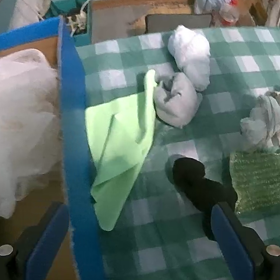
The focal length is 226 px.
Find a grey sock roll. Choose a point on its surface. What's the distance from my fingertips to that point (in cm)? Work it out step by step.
Where the fingertips would meet: pixel (138, 201), depth ≈ 13.1 cm
Grey sock roll: pixel (177, 102), depth ≈ 24.3 cm
Ahead = object depth - fingertip depth = 24.3 - 13.1 = 11.2 cm
Right of the fingertips ≈ 4.3 cm
Down from the fingertips ≈ -7.9 cm
Straight-line distance = √(ahead² + right² + down²) = √(11.2² + 4.3² + (-7.9)²) = 14.4 cm
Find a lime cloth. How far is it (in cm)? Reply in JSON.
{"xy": [122, 146], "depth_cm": 26.5}
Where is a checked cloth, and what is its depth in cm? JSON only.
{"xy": [269, 58], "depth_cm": 30.6}
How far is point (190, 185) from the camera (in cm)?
23.7
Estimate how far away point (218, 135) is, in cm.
27.6
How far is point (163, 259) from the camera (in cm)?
23.7
